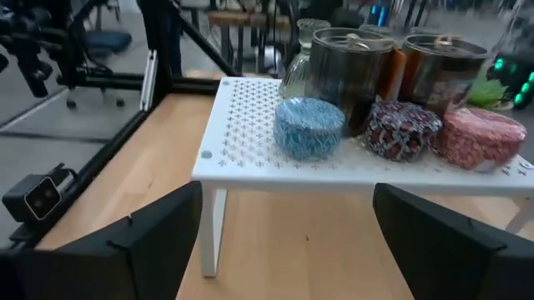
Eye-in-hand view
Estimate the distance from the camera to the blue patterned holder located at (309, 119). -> 227 millimetres
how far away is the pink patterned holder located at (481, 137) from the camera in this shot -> 222 millimetres
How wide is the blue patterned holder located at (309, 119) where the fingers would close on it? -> 58 millimetres
